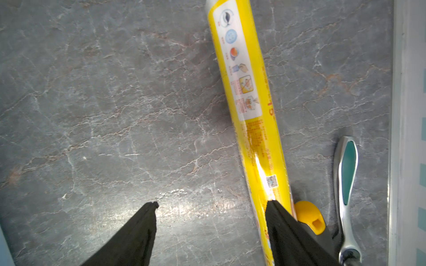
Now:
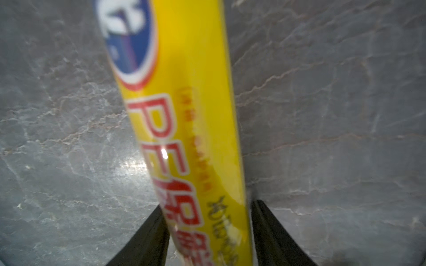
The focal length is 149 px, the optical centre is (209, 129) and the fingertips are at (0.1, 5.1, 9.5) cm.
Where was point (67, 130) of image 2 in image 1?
[122, 125]
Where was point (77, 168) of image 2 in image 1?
[123, 152]
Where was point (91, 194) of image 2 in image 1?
[129, 172]
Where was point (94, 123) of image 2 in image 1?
[141, 119]
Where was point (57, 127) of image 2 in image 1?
[116, 124]
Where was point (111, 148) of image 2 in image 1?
[150, 134]
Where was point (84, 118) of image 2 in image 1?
[135, 116]
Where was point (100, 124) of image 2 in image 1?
[145, 119]
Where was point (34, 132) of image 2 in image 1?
[98, 130]
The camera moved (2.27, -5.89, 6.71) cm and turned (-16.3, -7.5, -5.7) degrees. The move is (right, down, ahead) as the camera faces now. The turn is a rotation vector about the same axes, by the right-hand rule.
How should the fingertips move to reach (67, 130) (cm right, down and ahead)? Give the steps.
In image 1: (122, 125)
Lens distortion: small
Without the rotation = (122, 125) rotated by (16.3, 7.5, 5.7) degrees = (145, 75)
Shift in x = 145 − 67 = 78 px
Pixels from centre = 145 − 209 = -64 px
Depth = (focal length × move right − pixels from centre × move ahead) / shift = (149 × 2.27 − (-64) × 6.71) / 78 = (338.23 − (-429.44)) / 78 = 767.67 / 78 = 9.8 cm
Right of the camera = (x − centre x) × depth / focal length = (67 − 209) × 9.8 / 149 = -9.3 cm
Down from the camera = (y − centre y) × depth / focal length = (130 − 129) × 9.8 / 149 = 0.1 cm
From the fingertips = (right, down, depth) − fingertips = (-9.3, 0.1, 9.8) − (0.1, 5.1, 9.5) = (-9.4, -5.0, 0.3) cm
Is that point where the fingertips would close? no
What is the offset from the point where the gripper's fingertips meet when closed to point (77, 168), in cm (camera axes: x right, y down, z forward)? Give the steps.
In image 1: (123, 152)
Lens distortion: small
Without the rotation = (123, 152) rotated by (16.3, 7.5, 5.7) degrees = (147, 102)
Shift in x = 147 − 77 = 70 px
Pixels from centre = 147 − 209 = -62 px
Depth = (focal length × move right − pixels from centre × move ahead) / shift = (149 × 2.27 − (-62) × 6.71) / 70 = (338.23 − (-416.02)) / 70 = 754.25 / 70 = 10.8 cm
Right of the camera = (x − centre x) × depth / focal length = (77 − 209) × 10.8 / 149 = -9.6 cm
Down from the camera = (y − centre y) × depth / focal length = (168 − 129) × 10.8 / 149 = 2.8 cm
From the fingertips = (right, down, depth) − fingertips = (-9.6, 2.8, 10.8) − (0.1, 5.1, 9.5) = (-9.7, -2.3, 1.3) cm
Is that point where the fingertips would close? no
